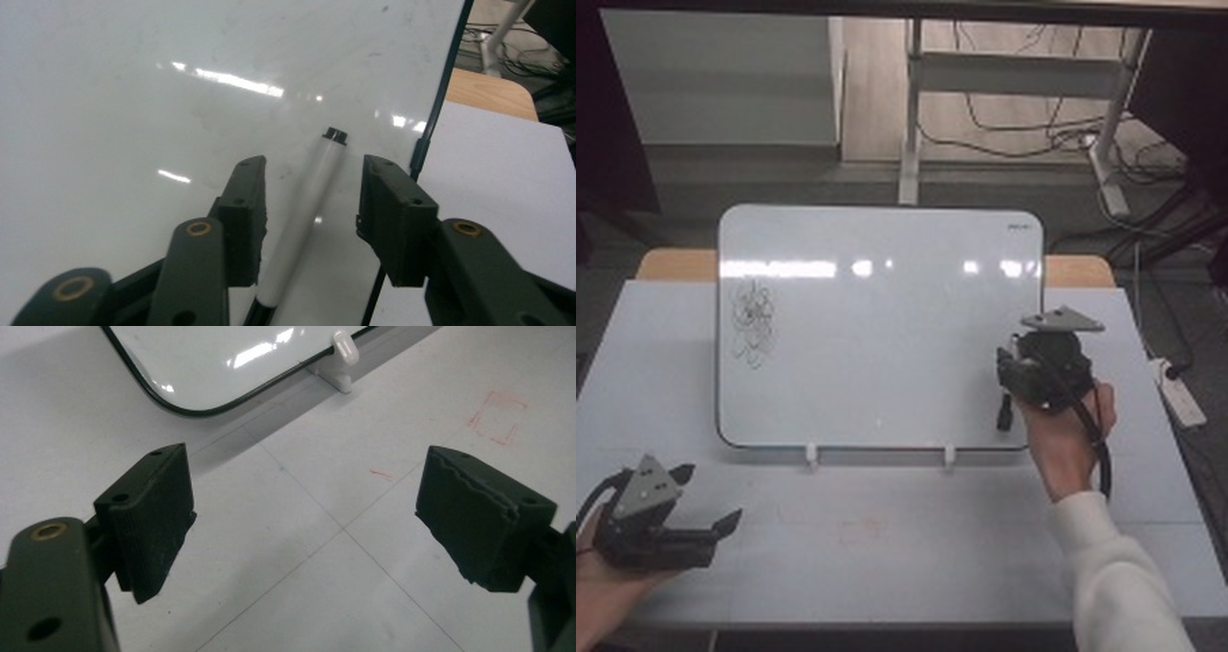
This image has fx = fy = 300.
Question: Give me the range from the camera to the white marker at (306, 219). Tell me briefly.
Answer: The white marker at (306, 219) appears at a camera distance of 12.3 centimetres.

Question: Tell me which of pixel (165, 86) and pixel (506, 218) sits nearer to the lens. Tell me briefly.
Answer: Pixel (165, 86) and pixel (506, 218) differ in depth, and the closer of them is pixel (165, 86).

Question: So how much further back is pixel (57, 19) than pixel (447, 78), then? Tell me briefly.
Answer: Seen from the camera, pixel (57, 19) lies further off than pixel (447, 78) by about 2.1 centimetres.

